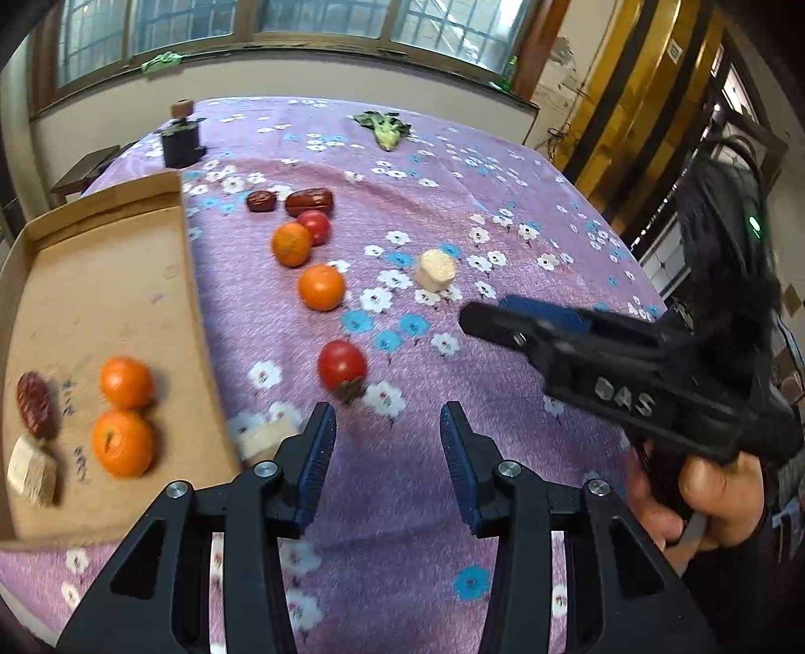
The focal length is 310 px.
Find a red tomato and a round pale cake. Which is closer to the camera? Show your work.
Red tomato: at (342, 368), depth: about 16.2 cm
Round pale cake: at (435, 270), depth: about 23.6 cm
Depths: 16.2 < 23.6
Answer: red tomato
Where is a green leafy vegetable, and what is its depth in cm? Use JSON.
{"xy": [385, 129], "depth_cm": 43.4}
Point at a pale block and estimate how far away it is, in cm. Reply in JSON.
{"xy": [264, 440], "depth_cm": 12.9}
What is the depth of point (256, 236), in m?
0.245
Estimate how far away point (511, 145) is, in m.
0.647
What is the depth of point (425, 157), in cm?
43.2
